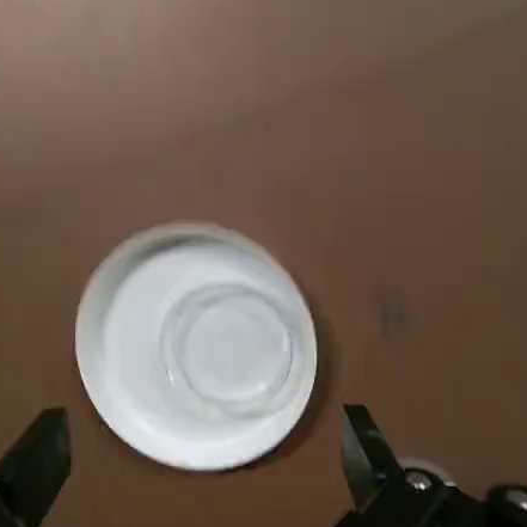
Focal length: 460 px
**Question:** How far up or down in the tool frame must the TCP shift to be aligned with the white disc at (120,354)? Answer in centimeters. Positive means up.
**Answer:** -5.7

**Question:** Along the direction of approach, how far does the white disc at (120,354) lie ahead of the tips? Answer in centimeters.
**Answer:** 21.5

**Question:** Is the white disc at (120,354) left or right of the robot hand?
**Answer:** left

